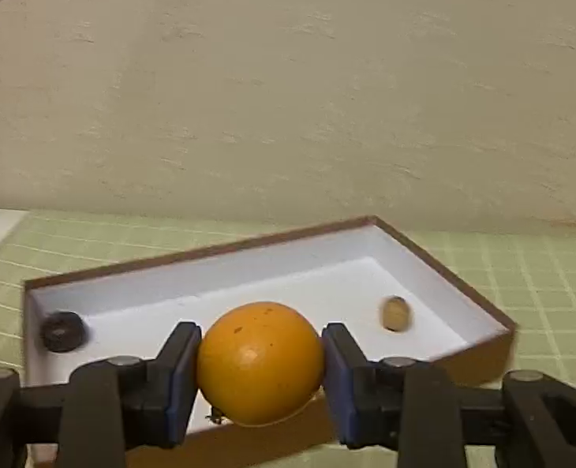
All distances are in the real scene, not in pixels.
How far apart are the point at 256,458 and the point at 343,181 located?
370 millimetres

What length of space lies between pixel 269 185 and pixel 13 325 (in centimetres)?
32.1

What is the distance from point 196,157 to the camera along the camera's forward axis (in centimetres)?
65.9

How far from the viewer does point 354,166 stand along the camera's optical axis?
0.639 meters

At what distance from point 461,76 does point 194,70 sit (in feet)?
0.939

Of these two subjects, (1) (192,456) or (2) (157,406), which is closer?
(2) (157,406)

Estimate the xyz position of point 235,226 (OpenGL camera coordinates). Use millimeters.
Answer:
(-58, 9, -650)

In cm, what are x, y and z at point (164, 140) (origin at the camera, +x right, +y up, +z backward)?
(-14.1, 10.6, -65.4)

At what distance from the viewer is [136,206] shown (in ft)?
2.279

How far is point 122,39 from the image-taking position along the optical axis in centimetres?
60.9

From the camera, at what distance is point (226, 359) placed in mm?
135

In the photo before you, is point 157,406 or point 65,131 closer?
point 157,406

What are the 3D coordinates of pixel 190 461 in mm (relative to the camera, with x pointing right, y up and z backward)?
(-56, -135, -325)

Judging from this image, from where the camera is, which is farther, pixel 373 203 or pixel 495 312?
pixel 373 203

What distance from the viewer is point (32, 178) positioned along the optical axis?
69.9 centimetres

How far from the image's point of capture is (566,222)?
632 millimetres

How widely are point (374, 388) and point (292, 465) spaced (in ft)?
0.867

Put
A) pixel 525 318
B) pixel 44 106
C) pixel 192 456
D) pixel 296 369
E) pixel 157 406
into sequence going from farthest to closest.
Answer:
pixel 44 106, pixel 525 318, pixel 192 456, pixel 296 369, pixel 157 406

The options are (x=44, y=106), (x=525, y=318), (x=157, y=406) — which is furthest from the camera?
(x=44, y=106)

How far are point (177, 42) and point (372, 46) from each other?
0.689 ft

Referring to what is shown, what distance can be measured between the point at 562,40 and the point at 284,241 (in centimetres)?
36.0

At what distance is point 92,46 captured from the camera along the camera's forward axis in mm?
616

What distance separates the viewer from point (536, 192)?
621 mm
